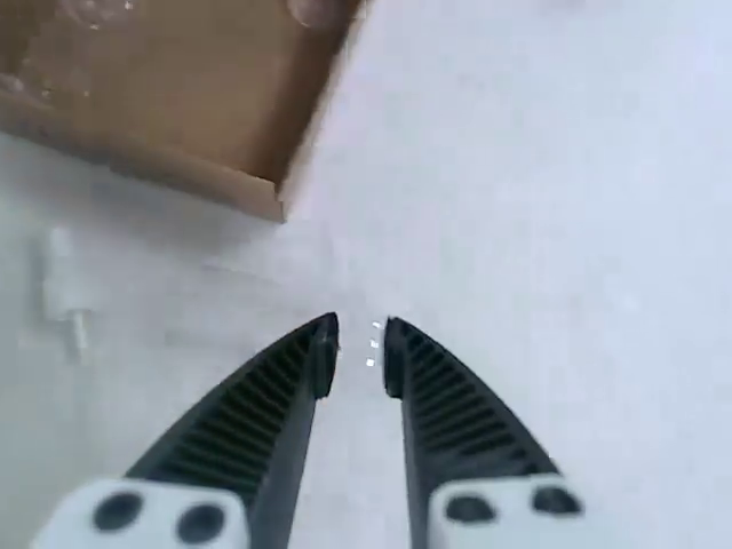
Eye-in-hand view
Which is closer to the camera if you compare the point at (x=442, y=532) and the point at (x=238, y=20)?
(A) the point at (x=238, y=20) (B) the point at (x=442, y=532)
(B)
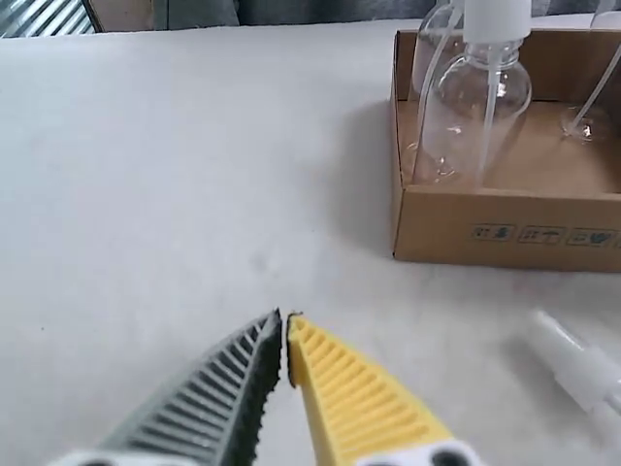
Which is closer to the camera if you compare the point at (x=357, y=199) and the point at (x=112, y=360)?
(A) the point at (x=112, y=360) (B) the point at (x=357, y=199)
(A)
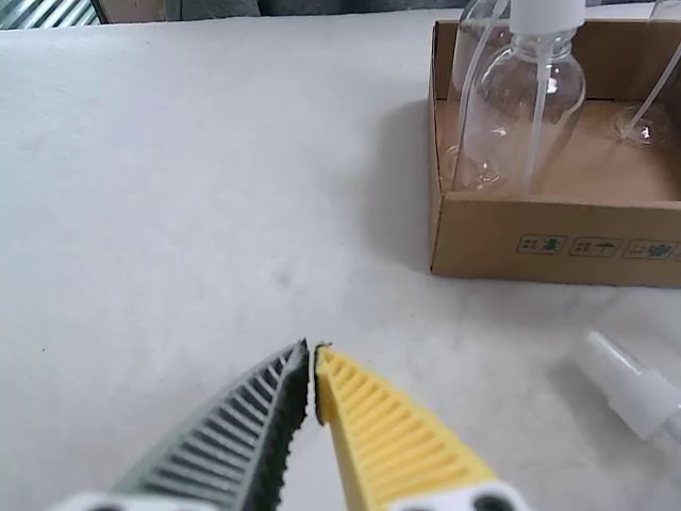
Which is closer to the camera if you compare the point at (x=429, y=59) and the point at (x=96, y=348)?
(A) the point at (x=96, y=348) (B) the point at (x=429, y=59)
(A)
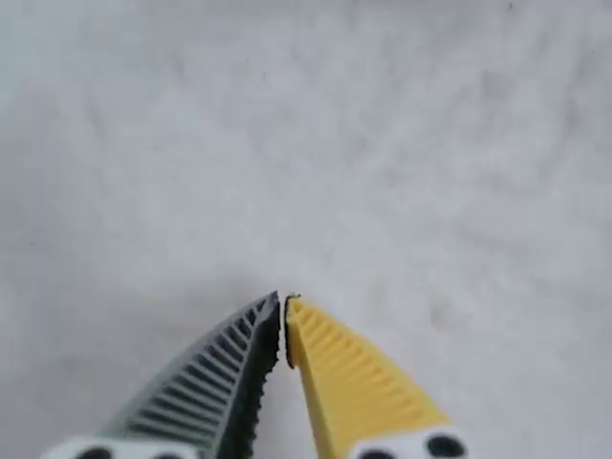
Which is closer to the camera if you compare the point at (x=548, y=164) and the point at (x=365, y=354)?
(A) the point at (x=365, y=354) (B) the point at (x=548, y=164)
(A)
